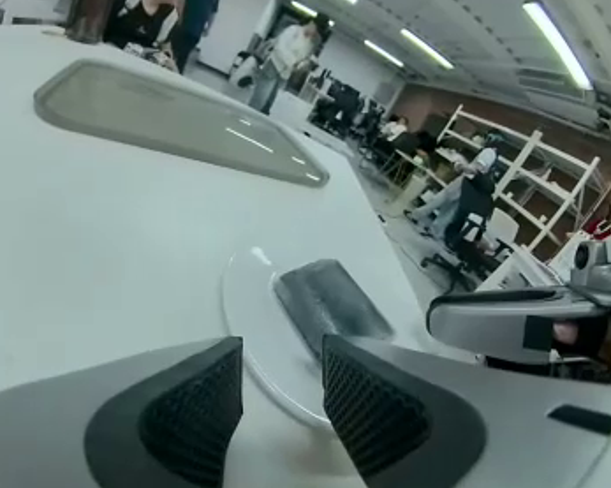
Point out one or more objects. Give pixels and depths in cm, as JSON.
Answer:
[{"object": "plate", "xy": [250, 330], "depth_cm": 13.2}]

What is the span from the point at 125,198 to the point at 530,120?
5.206m

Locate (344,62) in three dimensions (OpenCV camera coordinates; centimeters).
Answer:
(79.1, -343.1, 437.2)

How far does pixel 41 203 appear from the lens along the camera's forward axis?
4.34 inches

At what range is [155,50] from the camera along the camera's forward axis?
43.54 inches

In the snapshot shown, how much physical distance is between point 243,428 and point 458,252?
2.576 meters

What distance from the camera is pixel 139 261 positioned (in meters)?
0.128

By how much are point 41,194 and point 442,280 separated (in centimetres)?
278.3

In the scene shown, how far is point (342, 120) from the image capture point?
4523 millimetres

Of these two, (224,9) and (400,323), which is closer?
(400,323)

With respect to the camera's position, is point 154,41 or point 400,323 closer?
point 400,323

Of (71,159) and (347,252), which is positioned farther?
(347,252)

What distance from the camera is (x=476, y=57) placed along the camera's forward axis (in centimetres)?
347.4

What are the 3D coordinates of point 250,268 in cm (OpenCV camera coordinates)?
(-3.4, 1.6, 16.7)

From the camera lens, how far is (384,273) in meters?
0.260

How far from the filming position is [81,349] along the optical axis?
0.272ft

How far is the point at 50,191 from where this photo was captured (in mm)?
119

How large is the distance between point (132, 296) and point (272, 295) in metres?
0.075
